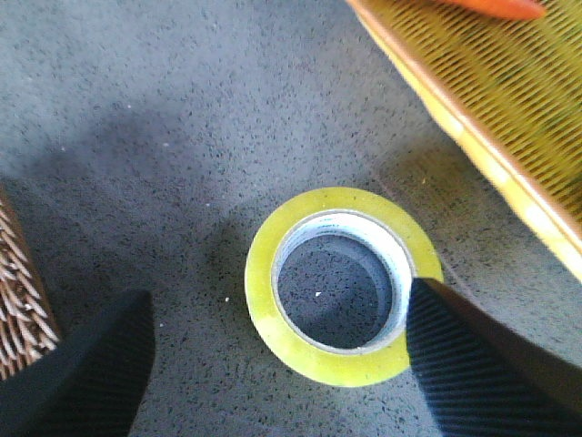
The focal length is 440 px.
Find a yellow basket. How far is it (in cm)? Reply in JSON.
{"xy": [497, 82], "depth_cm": 33.8}
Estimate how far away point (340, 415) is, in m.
0.28
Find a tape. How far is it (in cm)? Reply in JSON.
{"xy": [356, 214], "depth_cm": 27.1}
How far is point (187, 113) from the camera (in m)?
0.35
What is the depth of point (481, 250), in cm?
30.4
